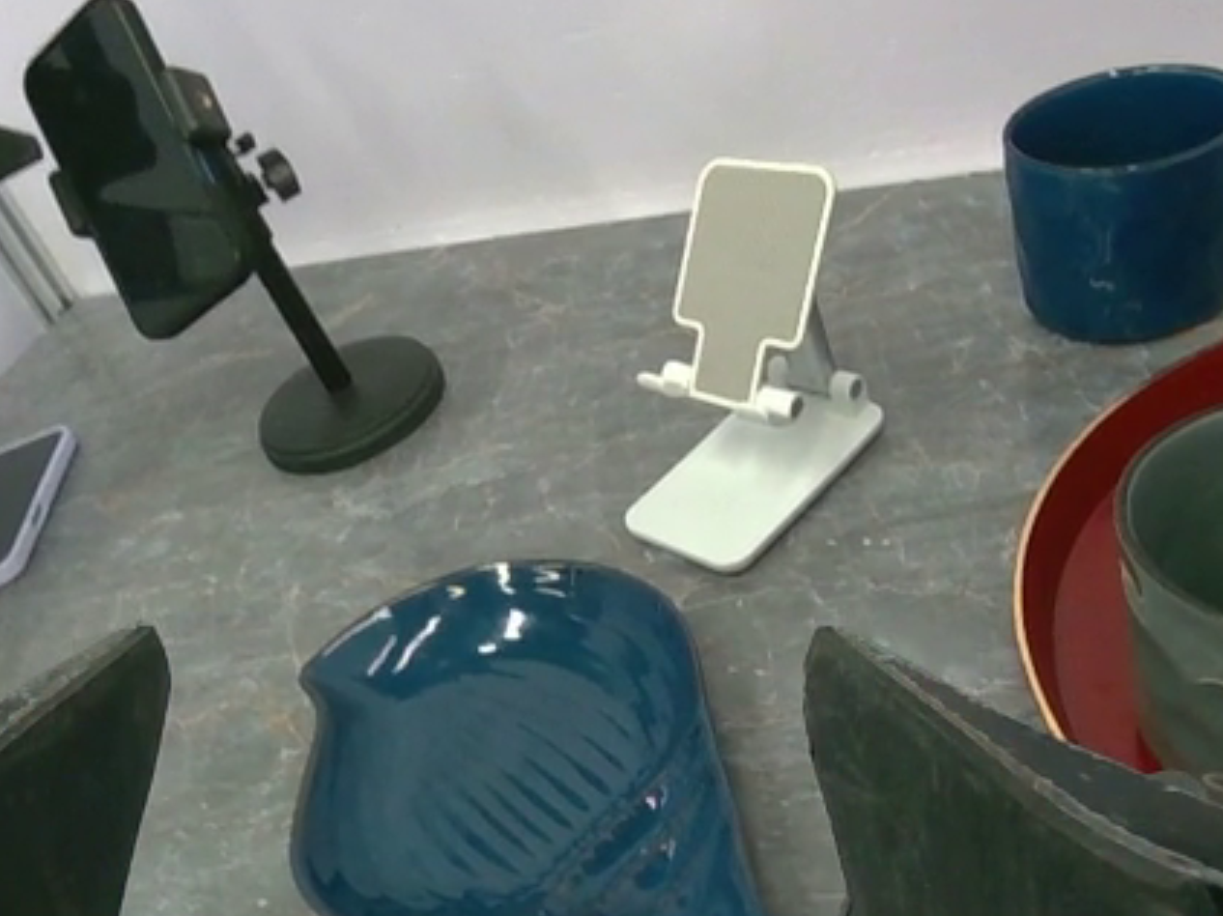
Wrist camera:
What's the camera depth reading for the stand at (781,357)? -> approximately 0.445 m
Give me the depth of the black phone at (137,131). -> approximately 0.511 m
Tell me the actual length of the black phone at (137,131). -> approximately 0.146 m
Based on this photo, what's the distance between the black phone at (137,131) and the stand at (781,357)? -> approximately 0.303 m
